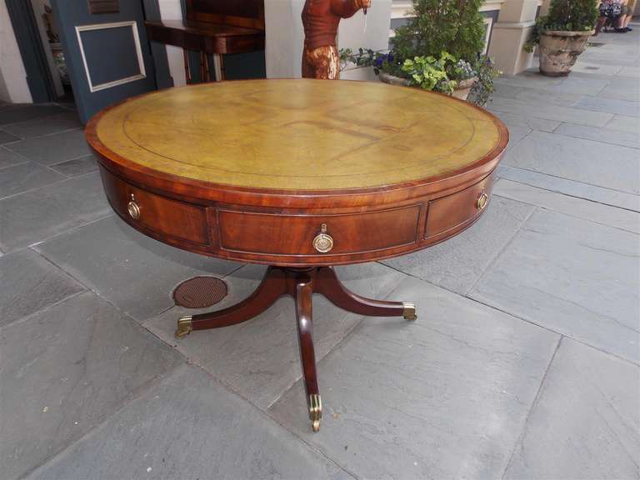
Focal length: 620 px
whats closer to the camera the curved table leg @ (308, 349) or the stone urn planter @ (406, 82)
The curved table leg.
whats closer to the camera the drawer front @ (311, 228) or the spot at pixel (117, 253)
The drawer front @ (311, 228).
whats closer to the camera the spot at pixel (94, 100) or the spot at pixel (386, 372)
The spot at pixel (386, 372).
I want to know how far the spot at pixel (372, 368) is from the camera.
1.95 m.
